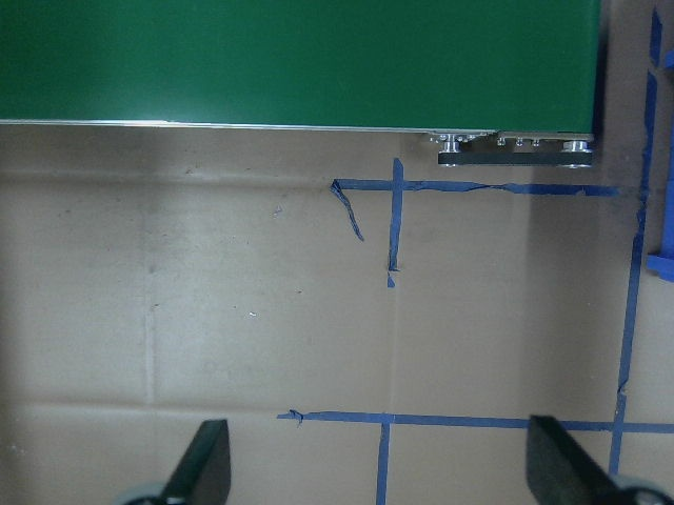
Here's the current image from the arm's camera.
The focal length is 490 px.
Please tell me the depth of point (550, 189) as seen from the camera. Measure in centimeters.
47.7 cm, roughly.
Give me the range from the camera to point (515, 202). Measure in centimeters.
Point (515, 202) sits about 47.9 cm away.
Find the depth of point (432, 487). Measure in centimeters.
The depth is 51.5 cm.
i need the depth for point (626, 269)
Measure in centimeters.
It's 48.3 cm away.
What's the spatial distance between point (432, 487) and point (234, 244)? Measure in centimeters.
Somewhere around 32.7 cm.
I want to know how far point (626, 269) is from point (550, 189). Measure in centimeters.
That's roughly 11.1 cm.
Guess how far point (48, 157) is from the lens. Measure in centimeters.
I'd estimate 48.6 cm.
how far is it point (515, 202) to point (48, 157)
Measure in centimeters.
They're about 46.4 cm apart.
